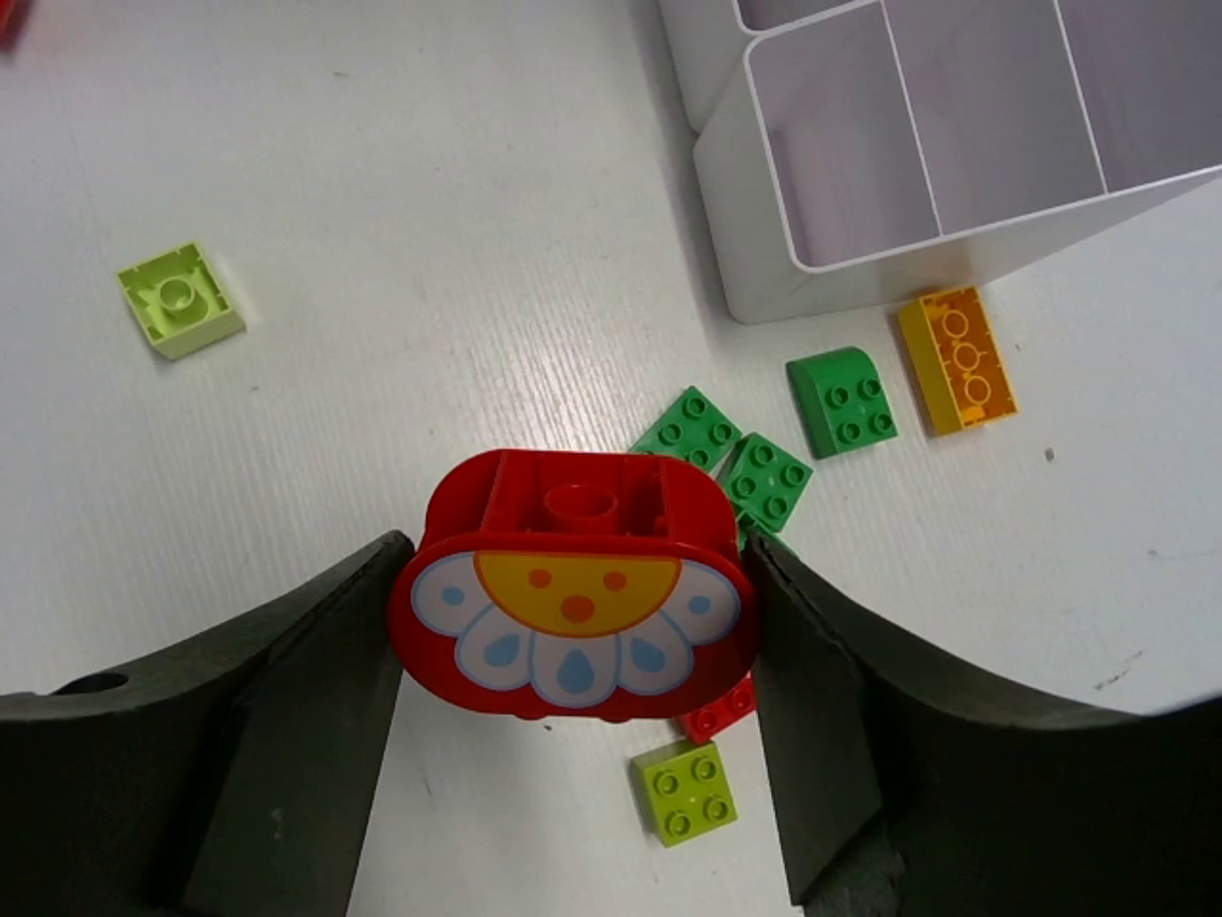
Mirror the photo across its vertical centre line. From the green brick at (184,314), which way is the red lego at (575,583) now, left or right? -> left
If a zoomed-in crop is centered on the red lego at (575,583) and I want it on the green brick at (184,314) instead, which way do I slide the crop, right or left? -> left
